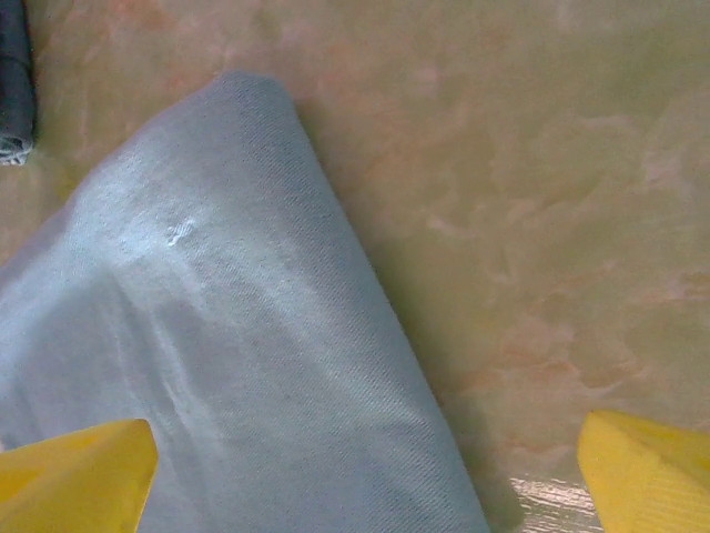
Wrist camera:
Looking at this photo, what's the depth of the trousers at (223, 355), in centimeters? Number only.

20

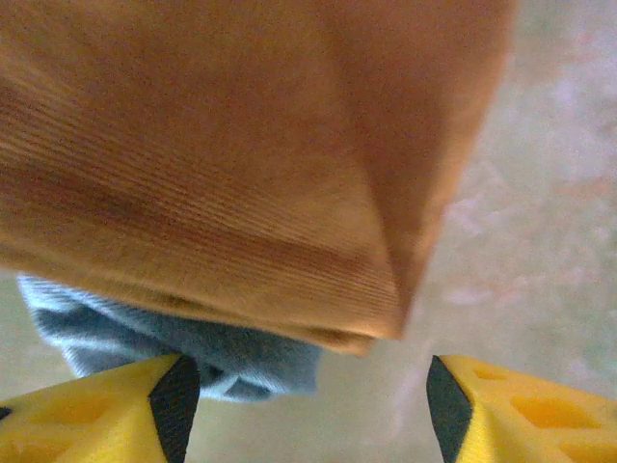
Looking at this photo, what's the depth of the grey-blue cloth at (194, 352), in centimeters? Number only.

9

